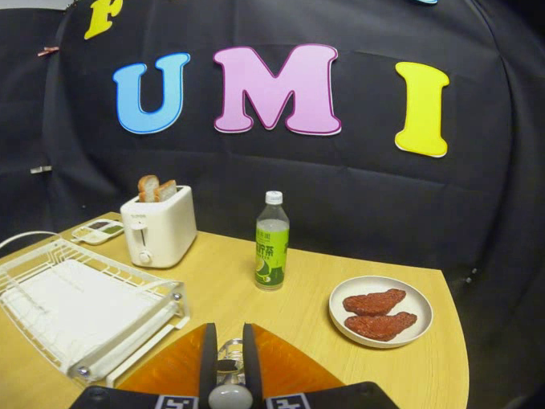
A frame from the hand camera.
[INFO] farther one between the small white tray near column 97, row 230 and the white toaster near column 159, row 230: small white tray
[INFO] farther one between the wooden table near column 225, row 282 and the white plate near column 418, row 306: wooden table
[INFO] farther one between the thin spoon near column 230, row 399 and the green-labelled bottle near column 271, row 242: green-labelled bottle
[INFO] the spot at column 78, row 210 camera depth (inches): 36.6
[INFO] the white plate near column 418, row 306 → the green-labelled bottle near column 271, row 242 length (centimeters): 31.5
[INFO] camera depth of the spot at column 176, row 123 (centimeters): 71.8
